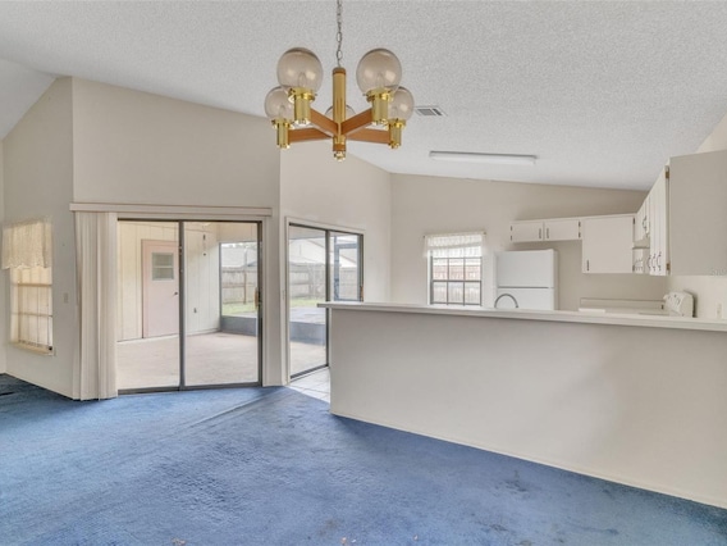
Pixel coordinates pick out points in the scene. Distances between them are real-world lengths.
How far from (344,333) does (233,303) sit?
1782 mm

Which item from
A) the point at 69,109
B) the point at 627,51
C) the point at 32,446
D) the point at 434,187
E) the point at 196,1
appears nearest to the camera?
the point at 627,51

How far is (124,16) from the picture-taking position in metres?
2.73

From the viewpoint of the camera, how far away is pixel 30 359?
4822mm

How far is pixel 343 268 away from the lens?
5.84 metres

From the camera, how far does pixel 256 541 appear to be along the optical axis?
6.65ft

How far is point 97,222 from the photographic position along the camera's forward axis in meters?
4.13

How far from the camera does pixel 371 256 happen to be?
6.36m

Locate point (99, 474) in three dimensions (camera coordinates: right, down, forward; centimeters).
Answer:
(-178, 135, 265)

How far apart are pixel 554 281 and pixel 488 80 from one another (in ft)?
11.5

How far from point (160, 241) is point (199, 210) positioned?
63 cm

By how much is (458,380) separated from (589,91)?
7.05 ft

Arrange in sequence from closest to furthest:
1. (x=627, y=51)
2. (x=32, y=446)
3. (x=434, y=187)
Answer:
1. (x=627, y=51)
2. (x=32, y=446)
3. (x=434, y=187)

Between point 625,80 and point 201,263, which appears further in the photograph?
point 201,263

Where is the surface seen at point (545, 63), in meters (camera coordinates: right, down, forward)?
(1.03, -1.19, 2.36)

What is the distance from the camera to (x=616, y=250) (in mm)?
4982

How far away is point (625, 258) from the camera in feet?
16.1

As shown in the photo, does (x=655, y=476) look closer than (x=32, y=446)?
Yes

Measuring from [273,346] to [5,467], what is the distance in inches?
96.9

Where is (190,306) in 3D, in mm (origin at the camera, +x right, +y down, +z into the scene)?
(-2004, 391, 4590)

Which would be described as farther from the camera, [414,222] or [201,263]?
[414,222]

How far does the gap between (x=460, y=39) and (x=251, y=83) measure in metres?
2.08

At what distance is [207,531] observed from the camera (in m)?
2.10
